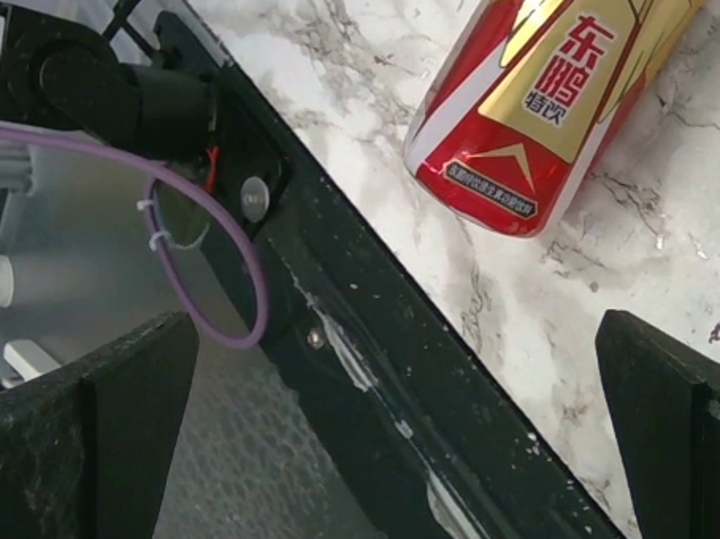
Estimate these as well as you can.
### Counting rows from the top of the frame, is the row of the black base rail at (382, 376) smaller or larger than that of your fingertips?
Larger.

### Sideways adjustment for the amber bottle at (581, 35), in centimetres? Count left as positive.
-6.1

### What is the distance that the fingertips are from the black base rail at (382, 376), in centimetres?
24.2

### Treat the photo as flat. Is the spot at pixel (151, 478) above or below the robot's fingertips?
Below.

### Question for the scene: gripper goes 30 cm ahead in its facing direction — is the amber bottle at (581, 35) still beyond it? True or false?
False.

